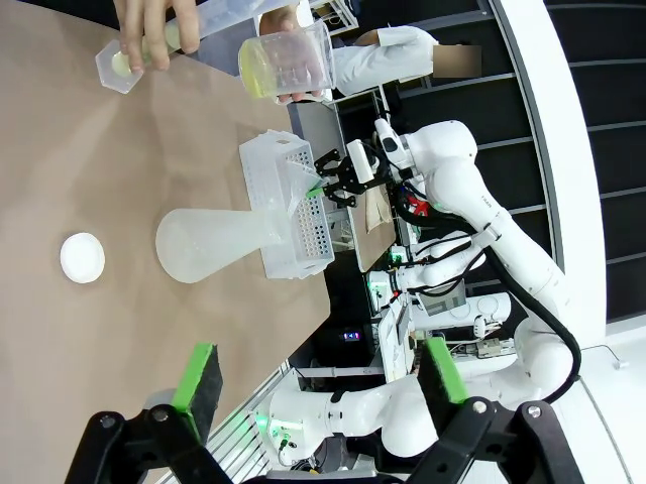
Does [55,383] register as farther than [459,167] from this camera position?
No

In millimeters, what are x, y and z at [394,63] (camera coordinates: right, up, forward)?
(467, 1200, 2121)

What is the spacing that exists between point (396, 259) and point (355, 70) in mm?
1316

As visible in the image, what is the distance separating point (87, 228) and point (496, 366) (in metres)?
4.753

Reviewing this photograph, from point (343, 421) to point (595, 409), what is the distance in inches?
134.93

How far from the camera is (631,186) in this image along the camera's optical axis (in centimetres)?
340.4

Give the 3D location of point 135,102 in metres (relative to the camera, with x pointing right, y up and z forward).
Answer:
(-0.258, 0.203, 0.433)

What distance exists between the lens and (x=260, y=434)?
78.9 centimetres

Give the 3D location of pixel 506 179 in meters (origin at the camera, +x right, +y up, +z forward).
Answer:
(2.368, 0.883, 4.233)

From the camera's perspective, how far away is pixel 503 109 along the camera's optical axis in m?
4.087

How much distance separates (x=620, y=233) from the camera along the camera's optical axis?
357.2 centimetres

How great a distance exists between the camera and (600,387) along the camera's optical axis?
2885mm

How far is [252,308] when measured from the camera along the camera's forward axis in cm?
63.3

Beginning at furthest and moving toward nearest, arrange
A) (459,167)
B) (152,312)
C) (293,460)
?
1. (293,460)
2. (459,167)
3. (152,312)

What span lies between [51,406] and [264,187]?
1.679 feet

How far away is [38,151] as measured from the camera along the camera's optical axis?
0.289m

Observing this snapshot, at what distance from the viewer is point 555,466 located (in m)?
0.082

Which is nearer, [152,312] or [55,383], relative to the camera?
[55,383]

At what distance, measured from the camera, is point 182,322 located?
0.466 meters

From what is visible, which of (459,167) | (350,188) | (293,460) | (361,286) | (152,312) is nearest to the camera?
(152,312)

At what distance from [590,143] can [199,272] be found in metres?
4.847

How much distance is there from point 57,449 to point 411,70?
8.197 feet

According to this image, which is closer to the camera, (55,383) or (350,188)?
(55,383)
